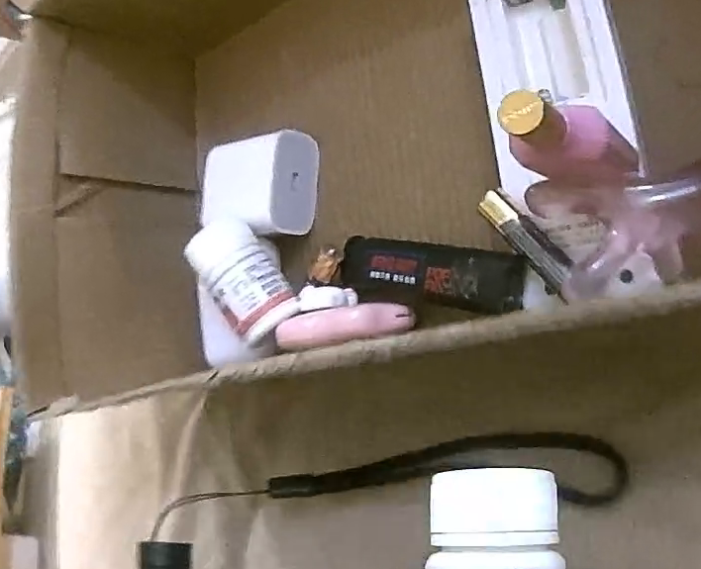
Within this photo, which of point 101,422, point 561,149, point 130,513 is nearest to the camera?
point 561,149

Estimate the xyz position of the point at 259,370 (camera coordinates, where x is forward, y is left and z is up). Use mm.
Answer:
(131, 20, -18)

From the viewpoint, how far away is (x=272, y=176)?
23.5 cm

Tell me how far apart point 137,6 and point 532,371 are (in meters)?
0.236

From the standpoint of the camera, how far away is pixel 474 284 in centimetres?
18.0

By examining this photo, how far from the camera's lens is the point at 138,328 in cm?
25.5

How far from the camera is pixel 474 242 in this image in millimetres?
206

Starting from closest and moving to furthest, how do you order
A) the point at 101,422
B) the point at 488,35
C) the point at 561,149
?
1. the point at 561,149
2. the point at 488,35
3. the point at 101,422

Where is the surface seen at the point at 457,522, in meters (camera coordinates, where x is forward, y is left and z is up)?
(0.103, -0.019, -0.043)

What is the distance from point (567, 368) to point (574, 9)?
116 mm

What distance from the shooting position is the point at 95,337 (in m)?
0.238

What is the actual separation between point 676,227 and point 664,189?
0.011m

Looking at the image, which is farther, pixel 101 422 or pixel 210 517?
pixel 101 422

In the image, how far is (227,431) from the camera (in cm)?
25.3

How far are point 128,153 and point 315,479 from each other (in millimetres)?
172

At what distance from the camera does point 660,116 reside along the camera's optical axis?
0.562 ft

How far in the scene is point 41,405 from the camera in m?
0.209

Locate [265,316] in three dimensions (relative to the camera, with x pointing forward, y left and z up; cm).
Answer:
(21.8, 3.0, -1.0)

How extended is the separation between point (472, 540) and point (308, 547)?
4.76 inches

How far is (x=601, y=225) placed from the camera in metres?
0.154

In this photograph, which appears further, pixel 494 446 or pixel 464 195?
pixel 464 195

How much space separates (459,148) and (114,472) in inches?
9.34

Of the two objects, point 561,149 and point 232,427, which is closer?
point 561,149
